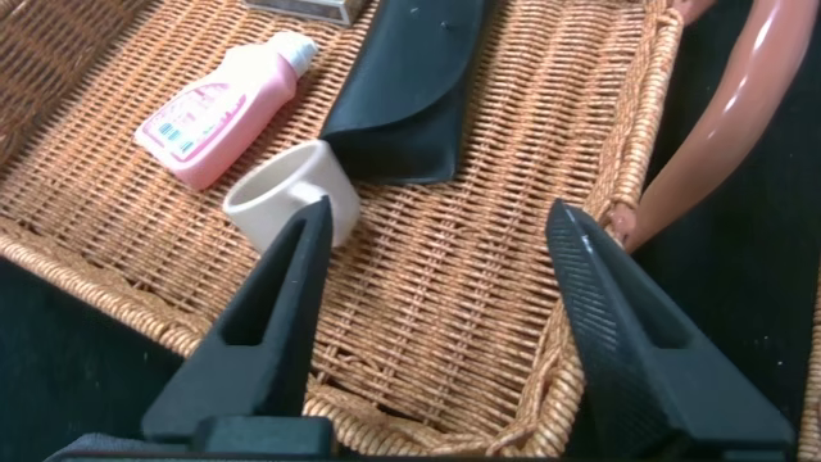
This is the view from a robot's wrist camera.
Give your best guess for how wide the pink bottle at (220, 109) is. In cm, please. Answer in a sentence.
The width across the pink bottle at (220, 109) works out to 4.7 centimetres.
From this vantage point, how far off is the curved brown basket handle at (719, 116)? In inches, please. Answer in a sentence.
Measured from the camera, the curved brown basket handle at (719, 116) is 4.0 inches away.
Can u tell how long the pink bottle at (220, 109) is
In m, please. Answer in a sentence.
In real life, the pink bottle at (220, 109) is about 0.114 metres long.
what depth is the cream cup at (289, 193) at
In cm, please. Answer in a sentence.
Seen from the camera, the cream cup at (289, 193) lies at a depth of 18.3 centimetres.
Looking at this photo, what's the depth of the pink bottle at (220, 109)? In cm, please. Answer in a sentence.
Relative to the camera, the pink bottle at (220, 109) sits at a depth of 24.0 centimetres.
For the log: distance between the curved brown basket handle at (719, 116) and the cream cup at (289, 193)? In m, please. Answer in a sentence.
The real-world distance between the curved brown basket handle at (719, 116) and the cream cup at (289, 193) is approximately 0.152 metres.
